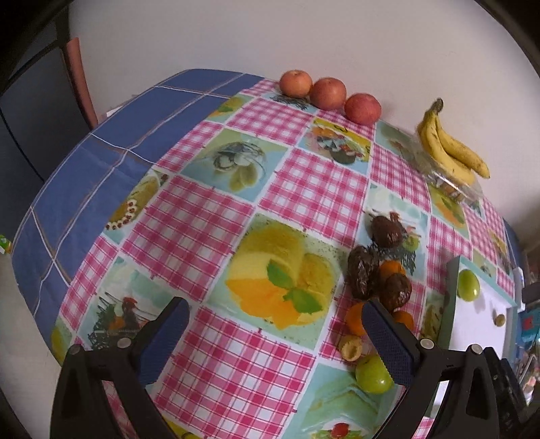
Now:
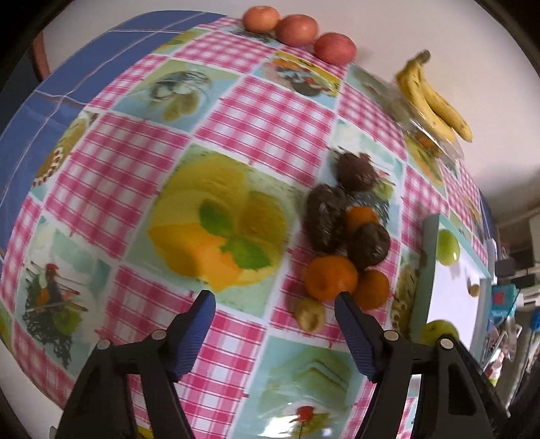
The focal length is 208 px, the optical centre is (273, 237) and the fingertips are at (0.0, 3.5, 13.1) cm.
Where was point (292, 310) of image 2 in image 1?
[336, 344]
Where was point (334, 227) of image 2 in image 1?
[369, 279]
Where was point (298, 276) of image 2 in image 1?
[342, 318]
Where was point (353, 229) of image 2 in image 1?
[383, 280]
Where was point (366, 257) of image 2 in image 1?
[393, 301]
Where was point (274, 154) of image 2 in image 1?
[321, 221]
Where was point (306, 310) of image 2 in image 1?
[347, 343]
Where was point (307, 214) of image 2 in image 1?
[349, 270]
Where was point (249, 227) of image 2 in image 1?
[305, 281]
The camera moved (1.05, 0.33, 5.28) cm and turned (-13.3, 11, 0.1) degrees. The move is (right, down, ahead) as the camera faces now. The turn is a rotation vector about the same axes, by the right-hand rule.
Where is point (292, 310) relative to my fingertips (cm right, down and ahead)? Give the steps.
Match in image 1: (336, 344)
Lens distortion: too large to triangulate
Estimated depth ≈ 15.5 cm
Right of the camera ≈ 1.5 cm
Down from the camera ≈ 5.7 cm
Offset = (right, down, depth) − fingertips = (1.5, 5.7, 15.5) − (0.0, 3.5, 13.1) = (1.5, 2.2, 2.4) cm
Would the fingertips close on that exact spot? no
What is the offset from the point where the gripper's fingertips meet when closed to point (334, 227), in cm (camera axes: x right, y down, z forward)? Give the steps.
Match in image 1: (369, 279)
Lens distortion: too large to triangulate
Estimated depth ≈ 15.8 cm
Right of the camera ≈ 4.8 cm
Down from the camera ≈ -0.8 cm
Offset = (right, down, depth) − fingertips = (4.8, -0.8, 15.8) − (0.0, 3.5, 13.1) = (4.8, -4.3, 2.7) cm
Would the fingertips close on that exact spot? no
